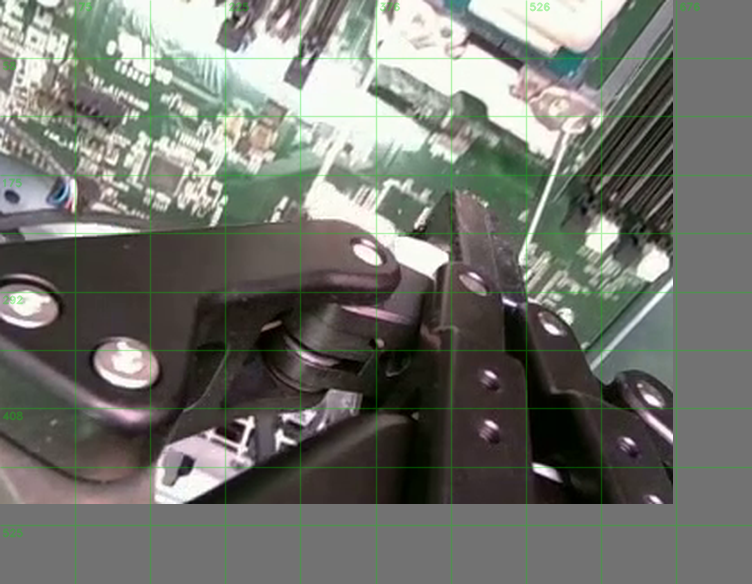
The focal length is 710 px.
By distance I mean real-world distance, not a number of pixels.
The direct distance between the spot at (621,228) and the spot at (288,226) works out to 14.4 centimetres.
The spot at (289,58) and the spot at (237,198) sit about 5.8 centimetres from each other.
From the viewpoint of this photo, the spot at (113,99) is 23.6 centimetres away.
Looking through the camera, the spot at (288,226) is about 11.6 centimetres away.
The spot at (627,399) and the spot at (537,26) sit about 12.1 centimetres from each other.
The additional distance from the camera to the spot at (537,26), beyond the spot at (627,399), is 8.2 centimetres.
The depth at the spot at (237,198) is 24.8 centimetres.
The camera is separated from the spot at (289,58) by 20.8 centimetres.
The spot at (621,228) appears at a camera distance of 22.0 centimetres.
